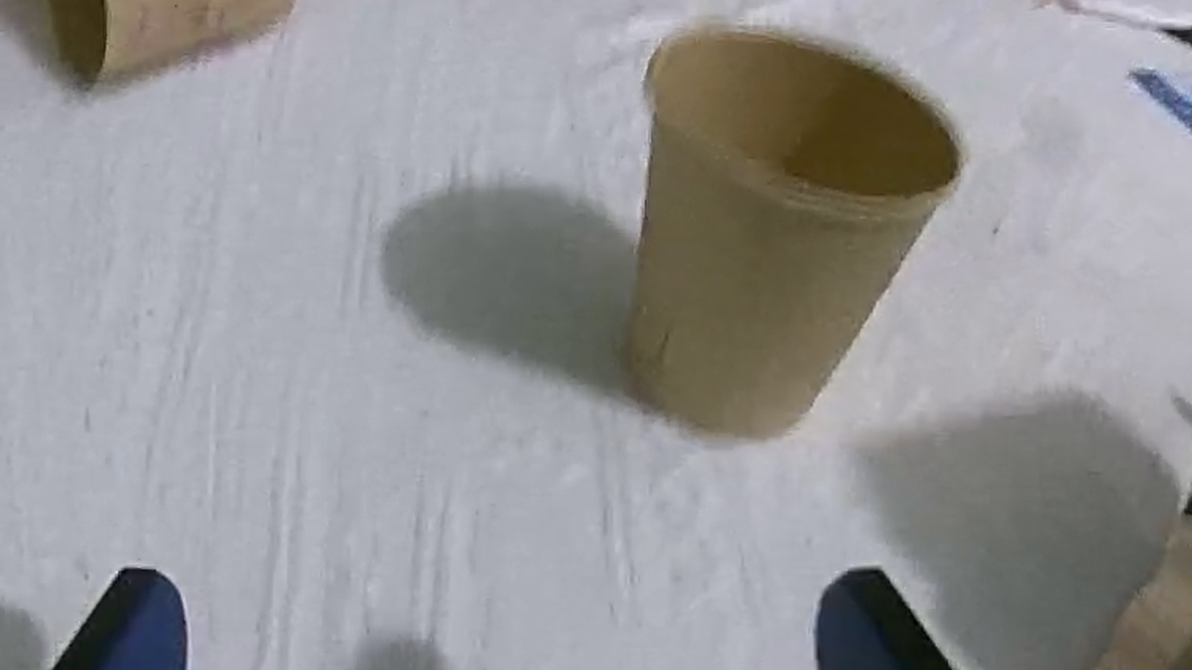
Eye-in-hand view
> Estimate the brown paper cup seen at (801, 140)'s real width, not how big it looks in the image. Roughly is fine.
The brown paper cup seen at (801, 140) has a width of 6 centimeters.
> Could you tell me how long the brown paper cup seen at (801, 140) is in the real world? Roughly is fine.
Based on the photo, the length of the brown paper cup seen at (801, 140) is estimated at 10 centimeters.
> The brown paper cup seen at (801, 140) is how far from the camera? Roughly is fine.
The distance from the camera to the brown paper cup seen at (801, 140) is 24 centimeters.
